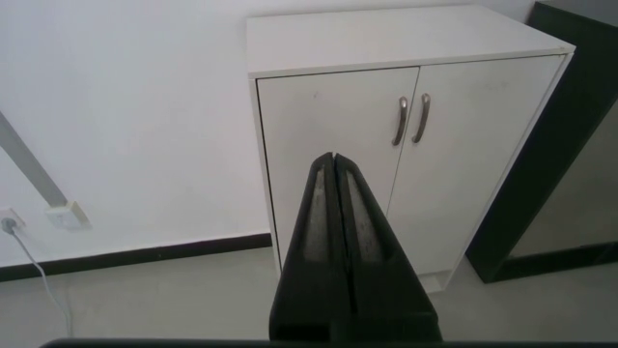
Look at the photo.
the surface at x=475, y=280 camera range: 107 cm
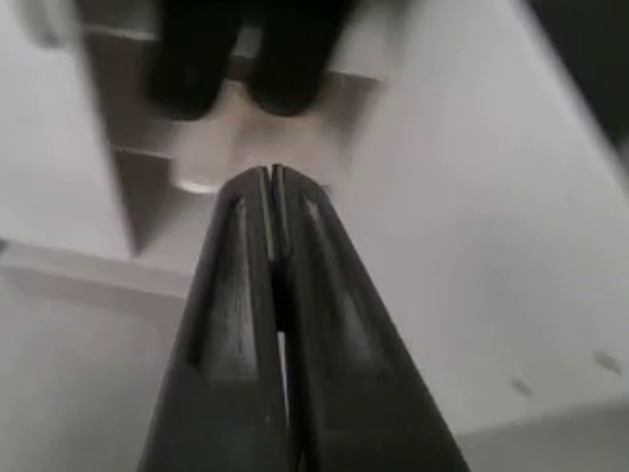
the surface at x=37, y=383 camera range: 101 cm
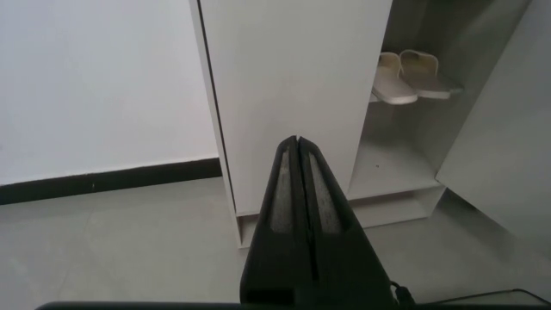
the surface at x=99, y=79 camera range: 64 cm
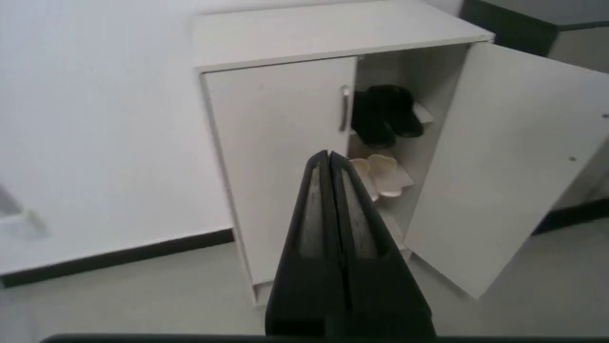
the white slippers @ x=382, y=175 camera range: 90 cm
